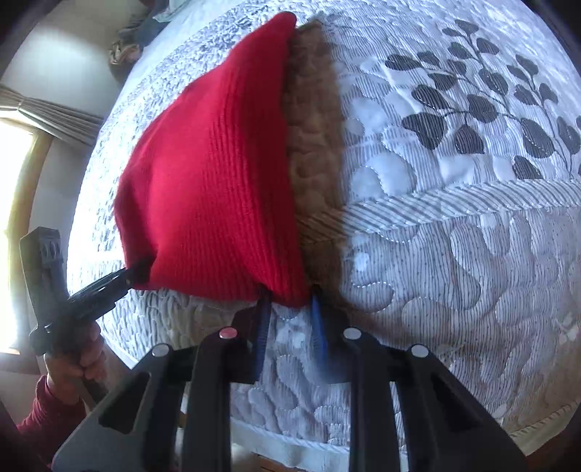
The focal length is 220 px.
hey which is further back, the point at (x=453, y=341) or the point at (x=391, y=416)
Answer in a sentence.
Answer: The farther one is the point at (x=453, y=341).
Kindly provide the distance between the point at (x=219, y=259) and the point at (x=277, y=85). Round it. Tell me briefly.
Answer: Approximately 0.12m.
I need to know if the point at (x=287, y=280) is closer than 0.07m to the camera. True or false?
Answer: false
What distance separates the point at (x=219, y=259) from the camera? Round it. Tell me briefly.
Answer: Depth: 0.12m.
How much depth separates the point at (x=277, y=85) from the point at (x=161, y=326)? Round it. Tell me briefly.
Answer: 0.07m, approximately.
Measure the straight-line distance from the point at (x=161, y=326) to the point at (x=271, y=173). Round it. Tell me briefly.
Answer: ~0.20m
Distance of the point at (x=271, y=173) from the lens? Round it. Tell me briefly.
Answer: 0.11m, roughly.
